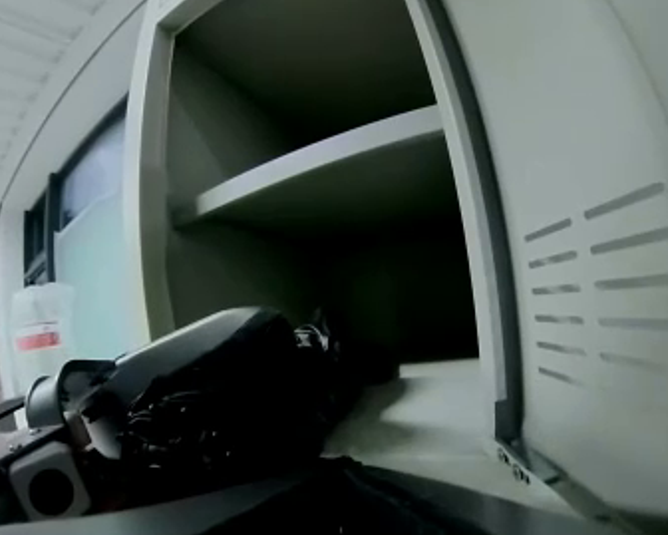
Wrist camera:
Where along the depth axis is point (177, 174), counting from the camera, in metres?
0.286 metres from the camera.
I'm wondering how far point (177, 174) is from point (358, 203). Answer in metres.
Approximately 0.193 metres.
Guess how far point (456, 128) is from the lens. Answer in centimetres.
Around 13.5 centimetres.
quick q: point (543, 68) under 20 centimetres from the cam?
yes
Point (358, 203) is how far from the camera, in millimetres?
336 millimetres from the camera.
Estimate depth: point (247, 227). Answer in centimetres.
Point (247, 227) sits about 36.3 centimetres away.
